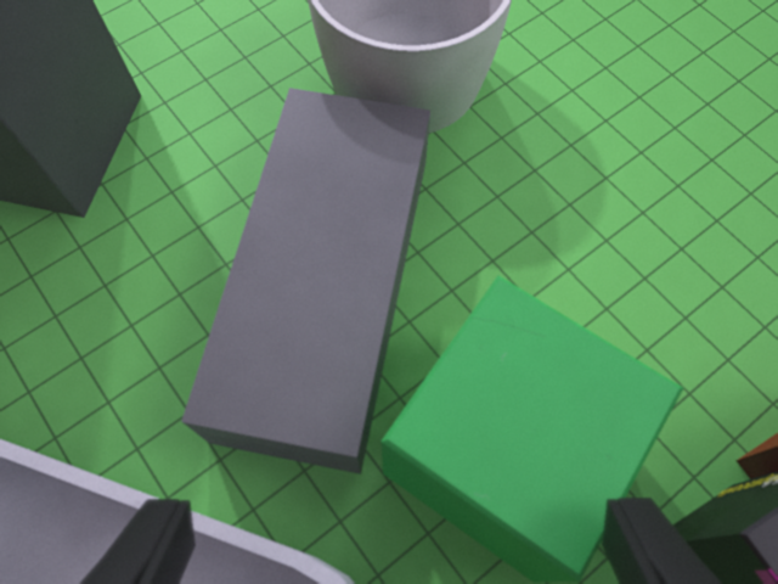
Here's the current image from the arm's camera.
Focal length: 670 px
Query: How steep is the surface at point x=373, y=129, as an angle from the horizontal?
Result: 0°
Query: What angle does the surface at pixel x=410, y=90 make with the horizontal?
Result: 85°
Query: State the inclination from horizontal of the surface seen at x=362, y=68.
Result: 87°
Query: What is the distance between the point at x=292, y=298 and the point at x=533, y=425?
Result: 8 cm
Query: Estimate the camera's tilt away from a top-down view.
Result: 24°
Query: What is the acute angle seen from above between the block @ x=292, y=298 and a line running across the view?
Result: 79°
